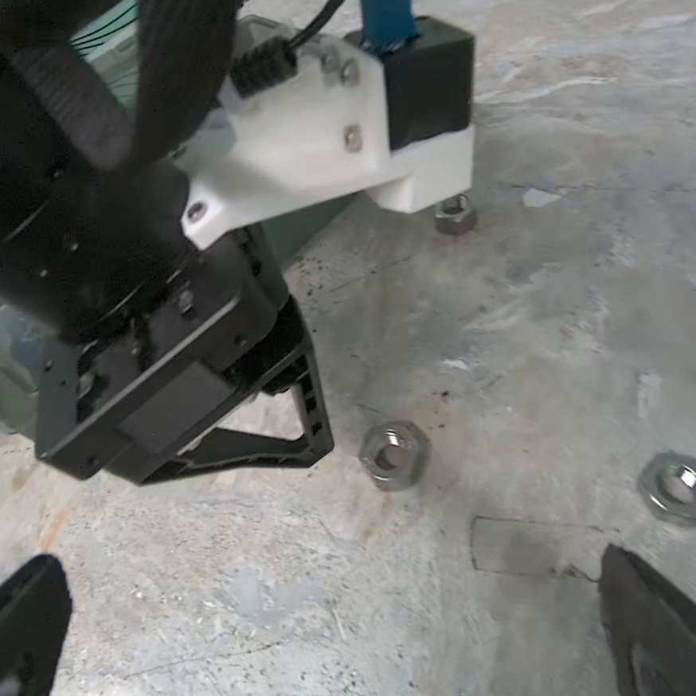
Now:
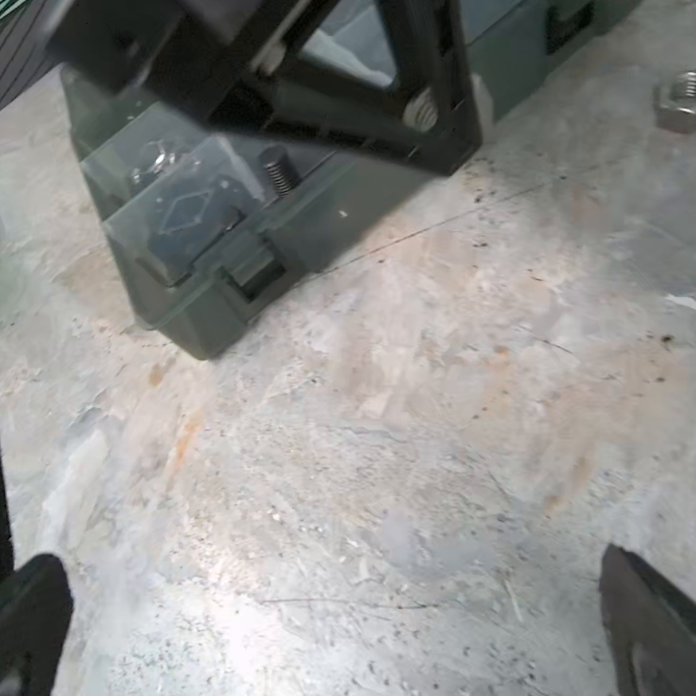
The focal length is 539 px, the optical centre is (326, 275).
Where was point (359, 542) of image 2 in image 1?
[214, 602]
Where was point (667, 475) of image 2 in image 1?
[446, 499]
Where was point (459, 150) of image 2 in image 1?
moved
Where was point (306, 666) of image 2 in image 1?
out of view
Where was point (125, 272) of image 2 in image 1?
out of view
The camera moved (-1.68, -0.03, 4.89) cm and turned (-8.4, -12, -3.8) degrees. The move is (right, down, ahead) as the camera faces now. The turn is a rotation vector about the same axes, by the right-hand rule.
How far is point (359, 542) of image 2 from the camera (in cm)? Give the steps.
Match in image 1: (214, 602)
Lens distortion: small, but non-square pixels can throw off triangulation
Depth ≈ 19.7 cm
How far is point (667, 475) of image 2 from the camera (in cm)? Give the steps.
Match in image 1: (446, 499)
Lens distortion: small, but non-square pixels can throw off triangulation
Depth ≈ 17.1 cm
